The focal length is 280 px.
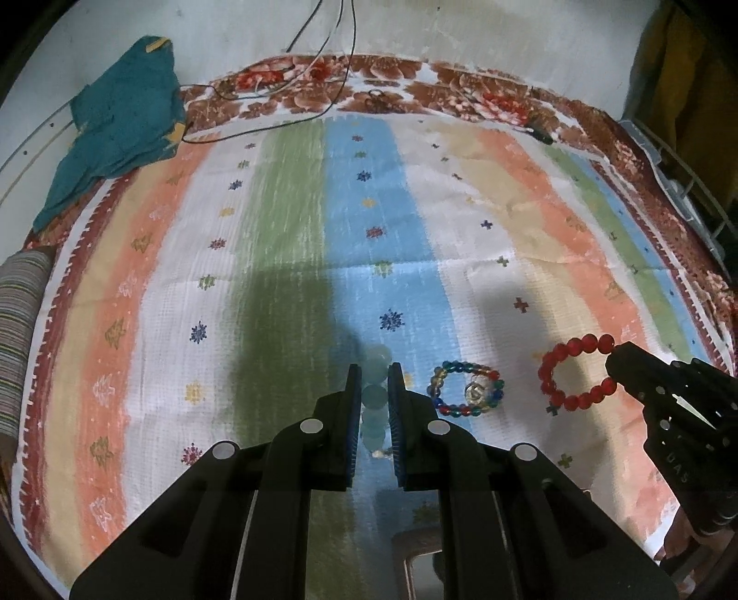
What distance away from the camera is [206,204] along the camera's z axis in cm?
32.9

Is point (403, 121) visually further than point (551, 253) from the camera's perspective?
Yes

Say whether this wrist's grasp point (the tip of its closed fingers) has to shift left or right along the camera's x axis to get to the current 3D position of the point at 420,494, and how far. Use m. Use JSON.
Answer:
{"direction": "right", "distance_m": 0.037}

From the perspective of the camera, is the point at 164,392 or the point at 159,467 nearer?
the point at 159,467

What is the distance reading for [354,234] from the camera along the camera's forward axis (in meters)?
0.317

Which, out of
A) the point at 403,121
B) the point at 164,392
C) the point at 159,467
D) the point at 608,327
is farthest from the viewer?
the point at 403,121

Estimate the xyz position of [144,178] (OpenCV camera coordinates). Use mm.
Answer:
(-440, -242, 369)

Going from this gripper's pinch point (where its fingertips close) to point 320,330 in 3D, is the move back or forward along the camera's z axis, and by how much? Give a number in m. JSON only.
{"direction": "forward", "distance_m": 0.124}

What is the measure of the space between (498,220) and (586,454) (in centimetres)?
30.8

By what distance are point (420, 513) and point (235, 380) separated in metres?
0.188

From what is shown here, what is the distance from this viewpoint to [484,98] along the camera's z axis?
22.97 inches

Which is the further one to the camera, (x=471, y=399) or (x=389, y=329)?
(x=389, y=329)

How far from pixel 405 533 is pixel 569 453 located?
0.560 ft

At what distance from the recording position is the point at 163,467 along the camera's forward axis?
164mm

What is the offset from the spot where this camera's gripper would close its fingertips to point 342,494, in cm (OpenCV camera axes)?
(-2.4, 10.8, 4.8)

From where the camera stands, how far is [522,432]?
0.698 ft

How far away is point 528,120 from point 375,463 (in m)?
0.851

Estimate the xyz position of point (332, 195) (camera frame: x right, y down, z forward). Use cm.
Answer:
(-5.5, -14.3, 35.0)

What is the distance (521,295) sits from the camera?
285mm

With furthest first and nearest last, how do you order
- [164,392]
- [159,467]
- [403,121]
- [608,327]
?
[403,121] → [608,327] → [164,392] → [159,467]

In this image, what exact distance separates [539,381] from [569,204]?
0.366 metres

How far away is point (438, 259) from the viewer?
303 millimetres

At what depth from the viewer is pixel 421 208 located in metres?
0.346

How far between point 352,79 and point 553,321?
0.731m

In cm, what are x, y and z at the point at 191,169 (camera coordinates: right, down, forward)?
(-31.7, -23.5, 37.6)

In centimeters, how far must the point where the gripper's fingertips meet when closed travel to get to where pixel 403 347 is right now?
12.3

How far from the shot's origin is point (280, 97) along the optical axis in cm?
51.7
